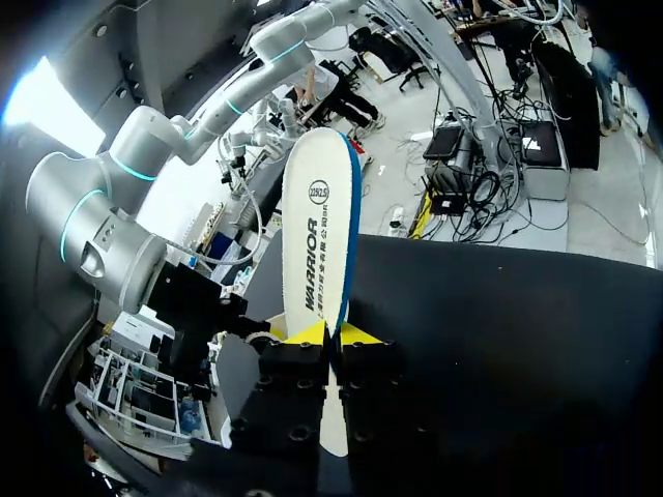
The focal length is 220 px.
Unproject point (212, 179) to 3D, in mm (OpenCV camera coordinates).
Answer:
(-2372, -1262, 3716)

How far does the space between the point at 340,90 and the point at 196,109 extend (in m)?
3.265

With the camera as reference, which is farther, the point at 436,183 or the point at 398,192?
the point at 398,192

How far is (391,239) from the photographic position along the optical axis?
0.402 m

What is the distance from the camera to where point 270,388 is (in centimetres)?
6.3

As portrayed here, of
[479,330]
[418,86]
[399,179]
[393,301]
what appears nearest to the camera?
[479,330]

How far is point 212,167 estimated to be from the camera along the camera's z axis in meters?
3.622

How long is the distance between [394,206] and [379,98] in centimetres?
241.6

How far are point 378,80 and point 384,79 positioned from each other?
0.309m

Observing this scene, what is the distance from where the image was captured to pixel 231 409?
515 mm

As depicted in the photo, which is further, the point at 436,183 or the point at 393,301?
the point at 436,183

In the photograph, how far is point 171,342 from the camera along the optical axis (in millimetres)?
2307

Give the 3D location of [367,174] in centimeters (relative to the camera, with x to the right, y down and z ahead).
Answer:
(33.2, -68.3, 206.9)

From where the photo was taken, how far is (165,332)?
303.9cm

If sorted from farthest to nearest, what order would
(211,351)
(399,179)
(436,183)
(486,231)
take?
(399,179) > (211,351) > (436,183) > (486,231)

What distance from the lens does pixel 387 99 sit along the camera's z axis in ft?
8.680

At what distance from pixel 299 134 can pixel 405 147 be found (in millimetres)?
998

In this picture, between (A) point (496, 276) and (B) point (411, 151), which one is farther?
(B) point (411, 151)

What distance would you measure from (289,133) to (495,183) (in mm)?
1725

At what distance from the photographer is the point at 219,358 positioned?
754 mm

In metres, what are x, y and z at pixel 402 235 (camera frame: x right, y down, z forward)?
(0.452, -0.054, 1.390)

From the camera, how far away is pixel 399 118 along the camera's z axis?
216.8 centimetres

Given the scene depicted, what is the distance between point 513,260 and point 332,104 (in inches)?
95.94
